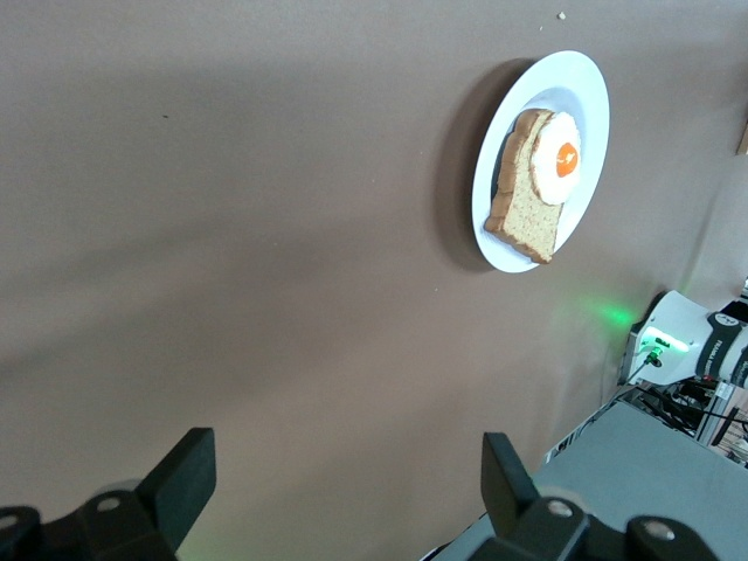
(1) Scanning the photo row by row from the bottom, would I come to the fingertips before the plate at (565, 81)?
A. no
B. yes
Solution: B.
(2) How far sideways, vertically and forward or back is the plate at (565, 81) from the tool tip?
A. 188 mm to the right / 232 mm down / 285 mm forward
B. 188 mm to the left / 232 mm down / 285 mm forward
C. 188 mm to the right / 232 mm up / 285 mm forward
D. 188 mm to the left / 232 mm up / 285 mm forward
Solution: C.
